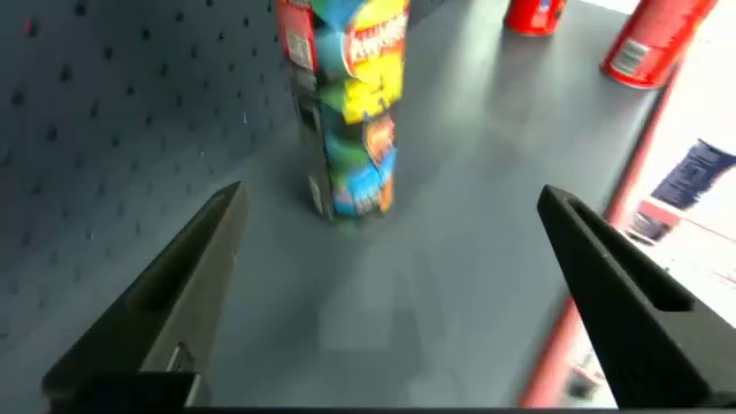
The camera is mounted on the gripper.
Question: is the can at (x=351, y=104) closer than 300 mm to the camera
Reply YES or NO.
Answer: YES

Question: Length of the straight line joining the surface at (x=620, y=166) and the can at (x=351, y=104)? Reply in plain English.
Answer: approx 268 mm

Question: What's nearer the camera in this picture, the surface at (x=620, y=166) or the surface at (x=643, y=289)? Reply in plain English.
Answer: Looks like the surface at (x=643, y=289).

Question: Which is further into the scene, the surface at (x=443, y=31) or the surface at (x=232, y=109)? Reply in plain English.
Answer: That would be the surface at (x=443, y=31).

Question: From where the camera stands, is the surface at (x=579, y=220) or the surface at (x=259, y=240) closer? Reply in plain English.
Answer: That would be the surface at (x=579, y=220).

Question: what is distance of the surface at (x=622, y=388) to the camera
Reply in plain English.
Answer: 83 mm, roughly.

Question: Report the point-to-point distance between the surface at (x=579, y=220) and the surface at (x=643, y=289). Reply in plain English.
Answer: Approximately 25 mm.

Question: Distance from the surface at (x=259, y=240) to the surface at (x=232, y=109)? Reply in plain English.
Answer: 112 mm

